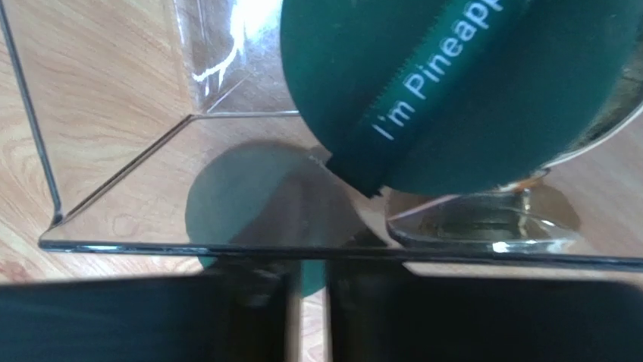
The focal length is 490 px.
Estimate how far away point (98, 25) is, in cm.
14.6
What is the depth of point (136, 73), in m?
0.150
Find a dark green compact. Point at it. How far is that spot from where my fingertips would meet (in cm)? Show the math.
Where the fingertips would meet: at (316, 200), depth ≈ 14.9 cm
Dark green compact: at (462, 9), depth ≈ 6.8 cm
Ahead = object depth − fingertip depth = 6.8 − 14.9 = -8.1 cm
Right of the fingertips ≈ 2.1 cm
Down from the fingertips ≈ -3.6 cm
Straight-line distance = √(ahead² + right² + down²) = √((-8.1)² + 2.1² + (-3.6)²) = 9.1 cm
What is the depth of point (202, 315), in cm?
3.3
